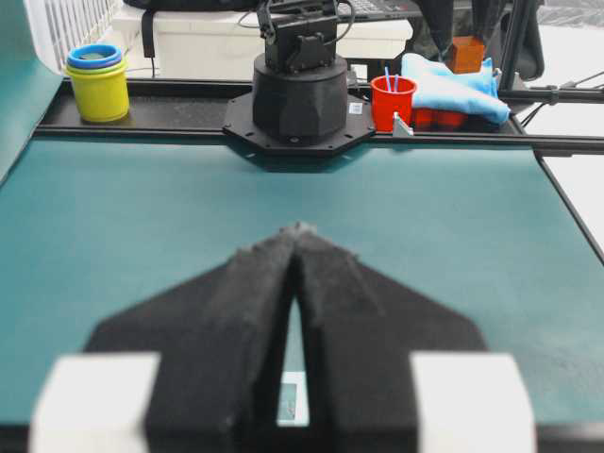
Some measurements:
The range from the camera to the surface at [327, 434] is 6 centimetres.
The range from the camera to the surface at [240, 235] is 62 centimetres.
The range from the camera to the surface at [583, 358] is 49 centimetres.
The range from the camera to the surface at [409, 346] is 6 centimetres.
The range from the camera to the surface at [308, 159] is 74 centimetres.
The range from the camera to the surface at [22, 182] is 69 centimetres.
